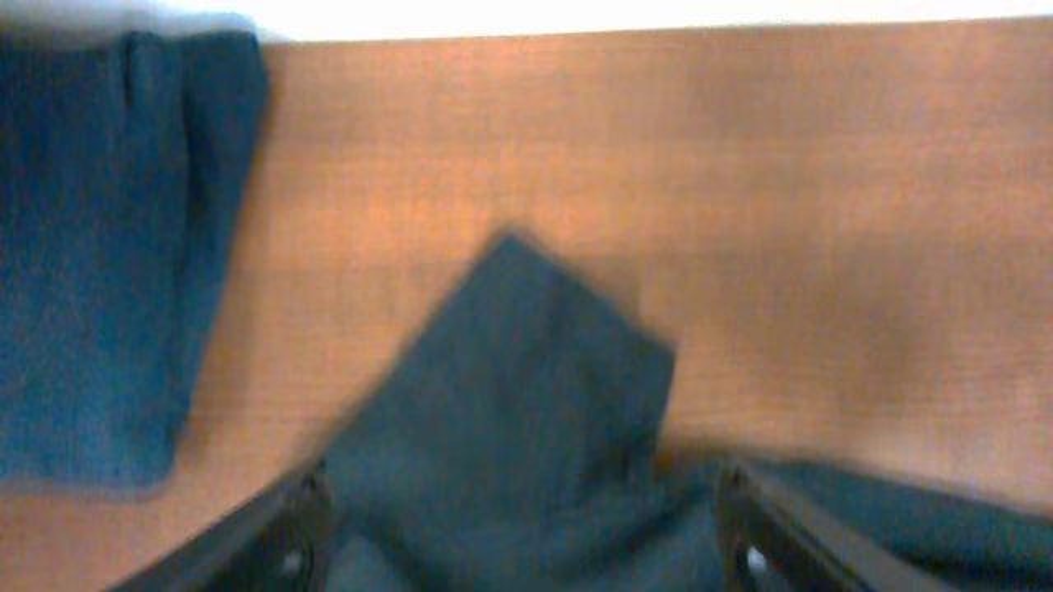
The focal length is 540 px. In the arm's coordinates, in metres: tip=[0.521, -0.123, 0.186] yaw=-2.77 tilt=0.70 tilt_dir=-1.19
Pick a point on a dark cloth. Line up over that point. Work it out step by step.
Dark cloth: pixel (502, 494)
Spot straight below the gripper: (528, 449)
Offset right in the picture ≈ -0.014 m
Offset up in the picture ≈ -0.022 m
Picture right, in the arm's axes = (cos(yaw), sin(yaw)) = (cos(-2.77), sin(-2.77)) = (-0.932, -0.363)
Picture up, in the arm's axes = (-sin(yaw), cos(yaw)) = (0.363, -0.932)
Move = offset right × picture right + offset up × picture up = -0.014 × (-0.932, -0.363) + (-0.022) × (0.363, -0.932) = (0.005, 0.026) m
Target = tip + move = (0.521, -0.123) + (0.005, 0.026) = (0.526, -0.097) m
Distance to move = √(0.005² + 0.026²) = 0.026 m
Lined up to begin with (within 0.02 m)? 0.026 ≥ 0.02, so no
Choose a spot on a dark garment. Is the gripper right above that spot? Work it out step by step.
Dark garment: pixel (129, 115)
Spot straight below the gripper: (528, 449)
Offset right in the picture ≈ -0.215 m
Offset up in the picture ≈ 0.171 m
Picture right, in the arm's axes = (cos(yaw), sin(yaw)) = (cos(-2.77), sin(-2.77)) = (-0.932, -0.363)
Picture up, in the arm's axes = (-sin(yaw), cos(yaw)) = (0.363, -0.932)
Move = offset right × picture right + offset up × picture up = -0.215 × (-0.932, -0.363) + 0.171 × (0.363, -0.932) = (0.262, -0.081) m
Target = tip + move = (0.521, -0.123) + (0.262, -0.081) = (0.783, -0.204) m
Distance to move = √(0.262² + (-0.081)²) = 0.274 m
Lined up (within 0.02 m)? 0.274 ≥ 0.02, so no
